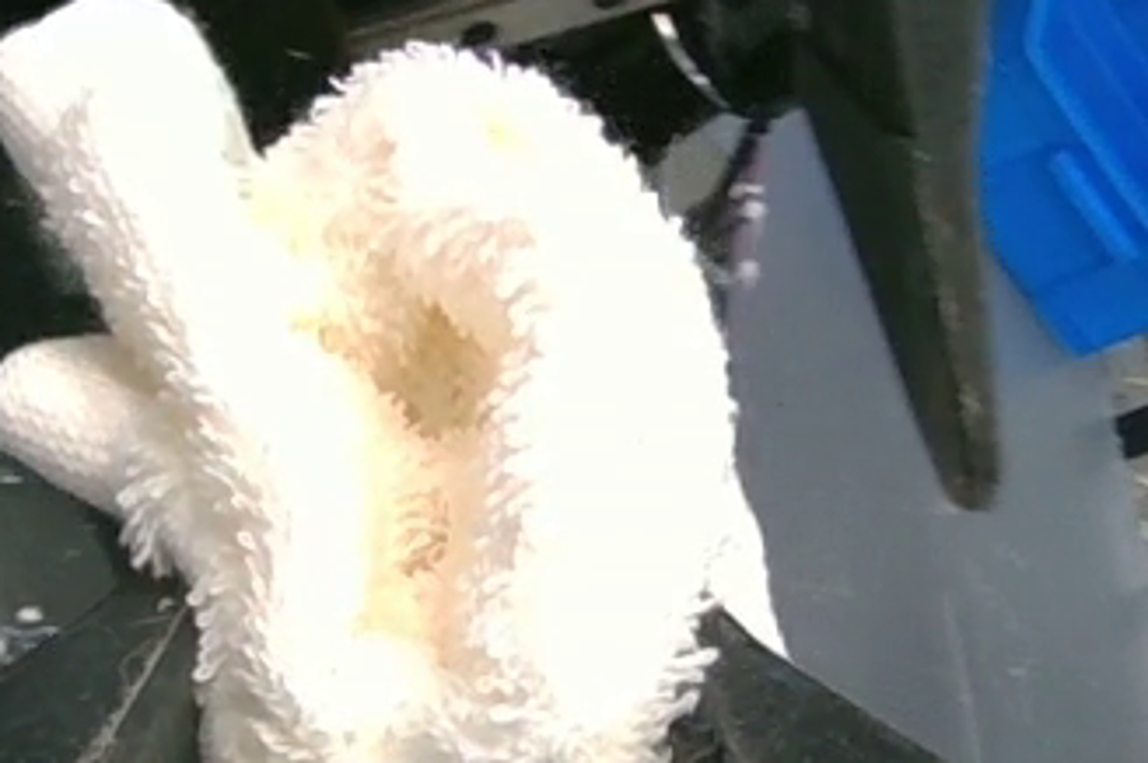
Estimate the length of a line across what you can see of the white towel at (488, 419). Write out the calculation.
True size ≈ 4.6 cm
Opposite edges: (183, 582), (708, 302)
Apparent size = √((708 − 183)² + (582 − 302)²) = 595 px
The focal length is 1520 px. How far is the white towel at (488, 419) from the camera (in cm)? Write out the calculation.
Distance from the camera = focal length × true size ÷ apparent size = 1520 × 4.6 ÷ 595 = 11.8 cm
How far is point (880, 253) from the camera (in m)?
0.18
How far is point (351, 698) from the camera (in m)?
0.11
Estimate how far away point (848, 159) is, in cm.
18.4
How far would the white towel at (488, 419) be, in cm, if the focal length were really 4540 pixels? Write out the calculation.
Distance from the camera = focal length × true size ÷ apparent size = 4540 × 4.6 ÷ 595 = 35.1 cm
